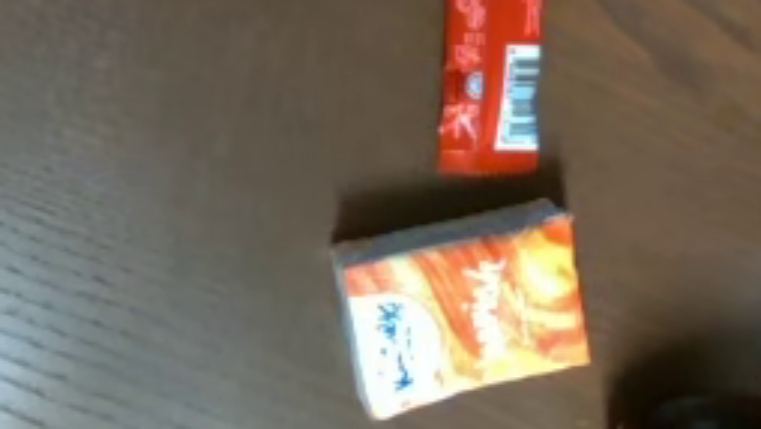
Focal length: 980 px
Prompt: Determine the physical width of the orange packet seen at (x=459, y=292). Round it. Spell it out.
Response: three inches

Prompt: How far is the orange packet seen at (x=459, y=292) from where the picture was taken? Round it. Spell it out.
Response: twelve inches

